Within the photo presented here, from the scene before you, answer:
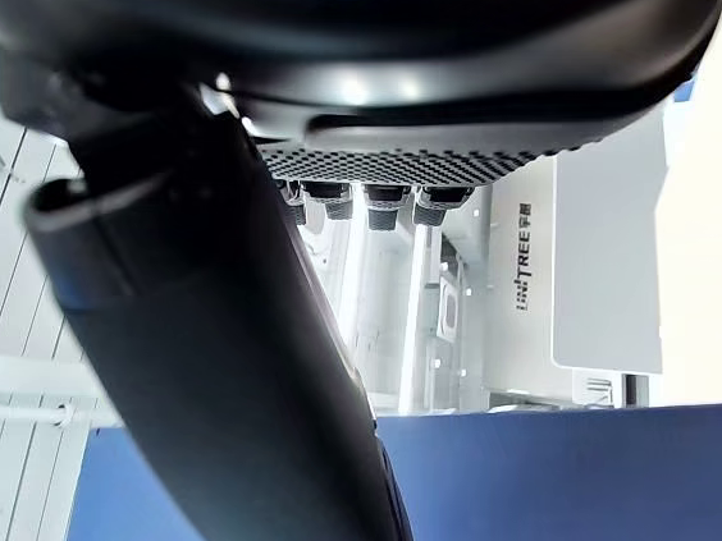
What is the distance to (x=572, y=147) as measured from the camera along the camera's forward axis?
6.6cm

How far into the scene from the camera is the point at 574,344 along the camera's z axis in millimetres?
799

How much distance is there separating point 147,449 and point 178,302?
0.090ft

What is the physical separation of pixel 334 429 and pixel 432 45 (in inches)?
2.24

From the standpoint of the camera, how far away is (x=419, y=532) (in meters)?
0.143

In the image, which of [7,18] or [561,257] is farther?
[561,257]

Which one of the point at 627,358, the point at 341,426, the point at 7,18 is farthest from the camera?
the point at 627,358

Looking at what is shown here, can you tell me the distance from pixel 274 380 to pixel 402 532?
0.176 feet

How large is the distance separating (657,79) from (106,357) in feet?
0.268

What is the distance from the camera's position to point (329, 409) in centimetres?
6.3

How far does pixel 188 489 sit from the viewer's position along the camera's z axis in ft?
0.198

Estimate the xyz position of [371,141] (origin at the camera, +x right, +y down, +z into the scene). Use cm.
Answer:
(0.2, -2.0, 6.1)

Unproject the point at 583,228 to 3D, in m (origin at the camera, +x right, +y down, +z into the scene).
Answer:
(0.468, -0.089, 0.813)

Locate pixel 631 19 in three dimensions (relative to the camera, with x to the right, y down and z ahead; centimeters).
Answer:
(3.1, -2.9, 4.4)

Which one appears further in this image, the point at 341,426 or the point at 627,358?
the point at 627,358

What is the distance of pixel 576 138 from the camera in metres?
0.061

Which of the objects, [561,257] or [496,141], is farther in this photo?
[561,257]

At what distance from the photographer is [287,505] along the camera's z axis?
62mm

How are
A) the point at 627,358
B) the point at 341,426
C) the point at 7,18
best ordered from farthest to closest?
1. the point at 627,358
2. the point at 341,426
3. the point at 7,18

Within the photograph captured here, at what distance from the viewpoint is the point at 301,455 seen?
0.198ft

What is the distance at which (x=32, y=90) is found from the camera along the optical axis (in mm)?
46

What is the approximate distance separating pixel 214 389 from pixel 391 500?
1.92 inches
